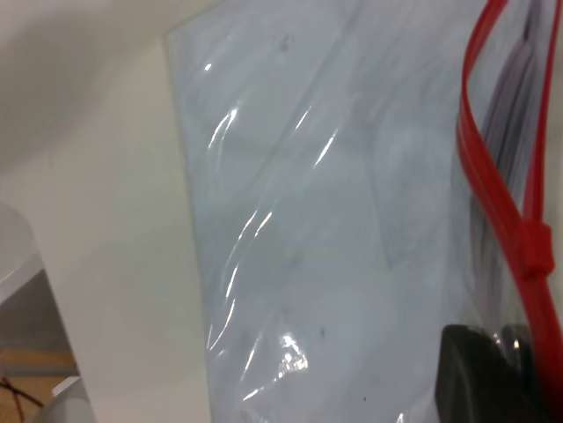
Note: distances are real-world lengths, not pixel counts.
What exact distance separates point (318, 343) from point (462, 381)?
0.591 feet

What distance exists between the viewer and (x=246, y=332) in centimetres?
29.3

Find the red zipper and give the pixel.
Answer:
(493, 185)

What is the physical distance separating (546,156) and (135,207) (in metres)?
0.238

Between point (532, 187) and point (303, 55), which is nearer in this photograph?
point (532, 187)

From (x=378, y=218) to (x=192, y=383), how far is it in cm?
13.8

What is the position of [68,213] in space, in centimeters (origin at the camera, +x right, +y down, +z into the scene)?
(-14.4, -0.2, 37.1)

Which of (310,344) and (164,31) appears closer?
(310,344)

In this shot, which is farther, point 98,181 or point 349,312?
point 98,181

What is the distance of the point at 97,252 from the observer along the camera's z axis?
0.352 meters

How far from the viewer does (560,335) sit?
22.3 centimetres

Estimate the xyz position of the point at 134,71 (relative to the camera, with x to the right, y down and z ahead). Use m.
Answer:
(-0.099, -0.101, 0.376)

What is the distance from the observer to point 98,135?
0.376m

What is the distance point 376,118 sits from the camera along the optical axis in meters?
0.288

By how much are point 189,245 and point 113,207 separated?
0.069 metres

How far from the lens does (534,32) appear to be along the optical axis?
0.258 meters

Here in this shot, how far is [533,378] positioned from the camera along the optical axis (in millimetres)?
112

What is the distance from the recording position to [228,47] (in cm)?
34.4
